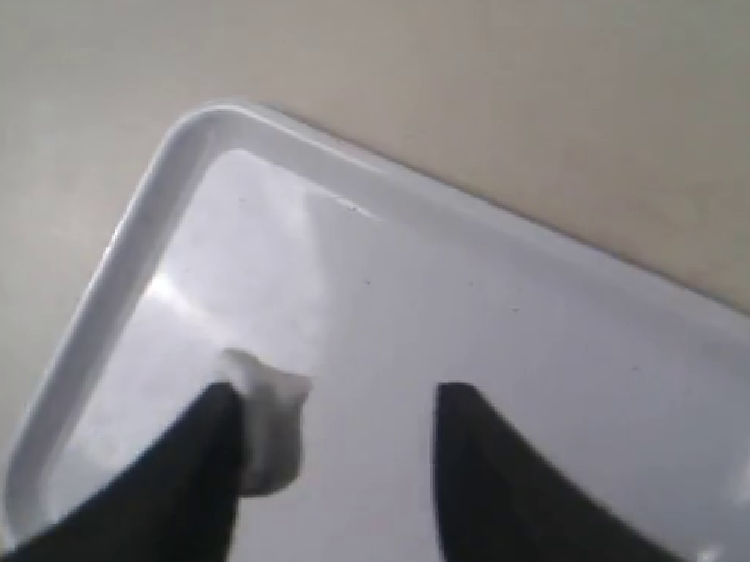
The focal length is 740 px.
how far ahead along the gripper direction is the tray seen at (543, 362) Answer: 9.5 centimetres
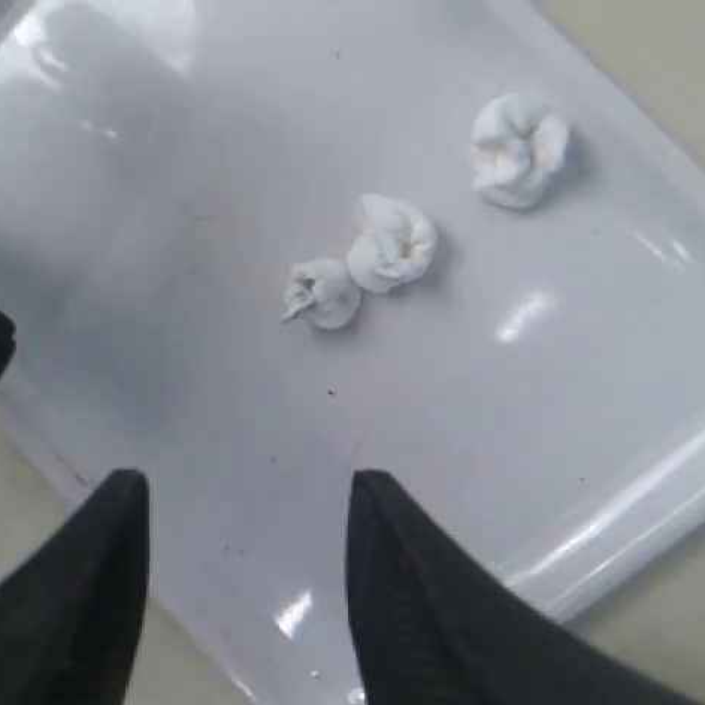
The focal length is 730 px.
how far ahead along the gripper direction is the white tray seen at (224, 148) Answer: 12.1 centimetres
